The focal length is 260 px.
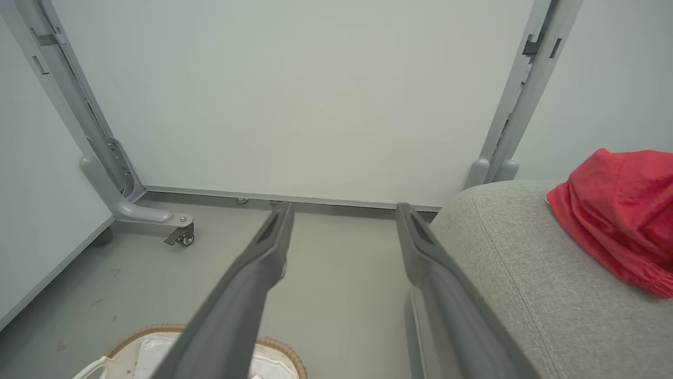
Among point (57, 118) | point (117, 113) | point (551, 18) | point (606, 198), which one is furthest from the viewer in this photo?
point (117, 113)

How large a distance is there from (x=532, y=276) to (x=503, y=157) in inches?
17.98

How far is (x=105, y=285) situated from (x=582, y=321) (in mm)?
865

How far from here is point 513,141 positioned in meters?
0.588

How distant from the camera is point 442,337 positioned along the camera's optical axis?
64mm

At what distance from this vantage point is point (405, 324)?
1.756ft

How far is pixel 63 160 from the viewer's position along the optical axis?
533 mm

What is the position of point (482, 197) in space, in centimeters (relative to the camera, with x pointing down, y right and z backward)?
(1.1, 20.4, -35.3)

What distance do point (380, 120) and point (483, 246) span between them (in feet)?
1.235

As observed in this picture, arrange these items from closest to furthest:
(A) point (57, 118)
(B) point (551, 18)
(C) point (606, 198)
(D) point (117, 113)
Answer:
(C) point (606, 198), (B) point (551, 18), (A) point (57, 118), (D) point (117, 113)

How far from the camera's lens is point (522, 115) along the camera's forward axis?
0.552 metres

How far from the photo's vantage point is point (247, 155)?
26.77 inches

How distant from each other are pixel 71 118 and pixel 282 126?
0.465m

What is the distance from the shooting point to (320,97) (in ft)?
1.876

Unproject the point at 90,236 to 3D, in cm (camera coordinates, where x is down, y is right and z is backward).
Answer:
(11.5, -60.0, -60.7)

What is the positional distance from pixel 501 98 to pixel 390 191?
329mm

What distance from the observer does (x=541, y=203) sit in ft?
1.010

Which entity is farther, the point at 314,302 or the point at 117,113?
the point at 117,113

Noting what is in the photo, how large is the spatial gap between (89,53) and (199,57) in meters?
0.272

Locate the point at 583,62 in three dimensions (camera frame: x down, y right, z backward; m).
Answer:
(-0.249, 0.487, -0.477)

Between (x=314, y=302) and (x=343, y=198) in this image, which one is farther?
(x=343, y=198)

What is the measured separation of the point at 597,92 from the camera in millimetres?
506

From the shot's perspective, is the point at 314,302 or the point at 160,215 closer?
the point at 314,302
